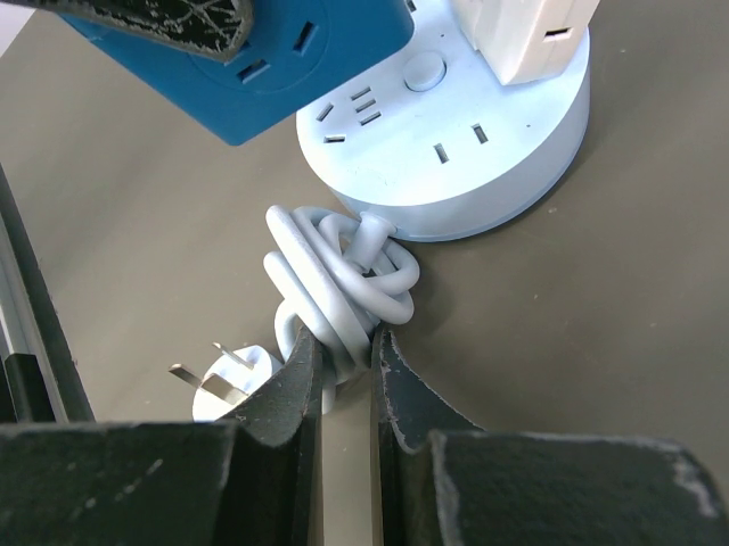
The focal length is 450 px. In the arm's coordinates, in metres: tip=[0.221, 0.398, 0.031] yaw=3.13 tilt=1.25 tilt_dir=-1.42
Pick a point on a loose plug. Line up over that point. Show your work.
Loose plug: pixel (222, 387)
Where the gripper would land: (353, 337)
Offset right in the image ≈ -0.052 m
Offset up in the image ≈ -0.015 m
Image right, in the arm's axes = (cos(yaw), sin(yaw)) = (cos(3.13), sin(3.13)) = (-1.000, 0.012)
Image up, in the arm's axes = (-sin(yaw), cos(yaw)) = (-0.012, -1.000)
Move = offset right · image right + offset up · image up = -0.052 · (-1.000, 0.012) + (-0.015) · (-0.012, -1.000) = (0.052, 0.014) m
New position = tip + move = (0.221, 0.398) + (0.052, 0.014) = (0.273, 0.412) m
Distance to move = √(0.052² + 0.014²) = 0.054 m
Lined up before moving (within 0.02 m)? 0.054 ≥ 0.02, so no
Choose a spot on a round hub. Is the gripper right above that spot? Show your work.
Round hub: pixel (456, 148)
Where the gripper would land: (353, 337)
Offset right in the image ≈ 0.042 m
Offset up in the image ≈ 0.051 m
Image right, in the arm's axes = (cos(yaw), sin(yaw)) = (cos(3.13), sin(3.13)) = (-1.000, 0.012)
Image up, in the arm's axes = (-sin(yaw), cos(yaw)) = (-0.012, -1.000)
Move = offset right · image right + offset up · image up = 0.042 · (-1.000, 0.012) + 0.051 · (-0.012, -1.000) = (-0.043, -0.050) m
New position = tip + move = (0.221, 0.398) + (-0.043, -0.050) = (0.178, 0.348) m
Distance to move = √((-0.043)² + (-0.050)²) = 0.066 m
Lined up (within 0.02 m)? 0.066 ≥ 0.02, so no
